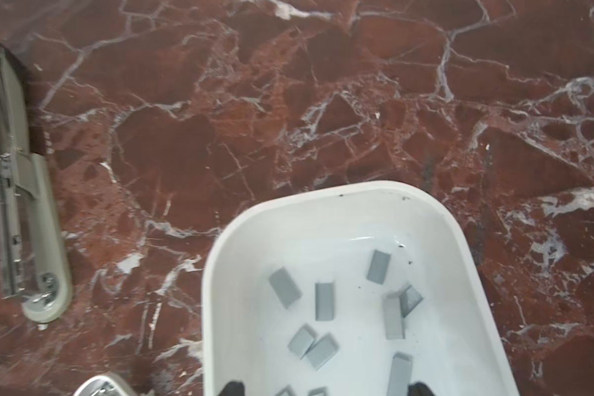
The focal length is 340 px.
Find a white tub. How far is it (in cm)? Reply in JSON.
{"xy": [318, 232], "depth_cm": 25.3}
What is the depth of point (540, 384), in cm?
23.4
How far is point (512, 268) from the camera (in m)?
0.263
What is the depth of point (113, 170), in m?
0.318
